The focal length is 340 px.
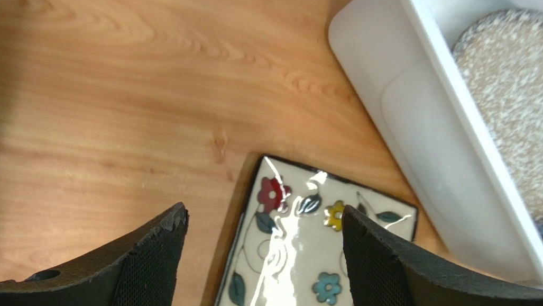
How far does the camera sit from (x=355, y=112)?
16.59 inches

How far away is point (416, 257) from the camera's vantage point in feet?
0.297

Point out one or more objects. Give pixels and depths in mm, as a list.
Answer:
- bin [398,110]: 349 mm

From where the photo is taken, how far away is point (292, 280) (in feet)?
1.175

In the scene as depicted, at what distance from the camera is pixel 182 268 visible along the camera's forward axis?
0.326 meters

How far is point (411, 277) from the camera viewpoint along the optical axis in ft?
0.252

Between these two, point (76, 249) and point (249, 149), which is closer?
point (76, 249)

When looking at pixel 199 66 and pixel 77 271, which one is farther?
pixel 199 66

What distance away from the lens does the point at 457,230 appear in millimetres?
413

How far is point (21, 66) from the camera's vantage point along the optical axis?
278 millimetres

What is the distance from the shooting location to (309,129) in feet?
1.292

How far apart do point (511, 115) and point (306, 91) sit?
24.6 centimetres

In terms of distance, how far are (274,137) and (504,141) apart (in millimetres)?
275

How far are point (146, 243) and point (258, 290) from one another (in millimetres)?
280

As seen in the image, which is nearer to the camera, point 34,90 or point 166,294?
point 166,294

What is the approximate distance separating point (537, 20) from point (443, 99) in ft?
0.837

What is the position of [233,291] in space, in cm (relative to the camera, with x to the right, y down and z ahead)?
(-3.8, 13.9, 33.8)

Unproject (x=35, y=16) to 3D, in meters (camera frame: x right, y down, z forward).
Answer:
(-0.196, -0.113, 0.284)
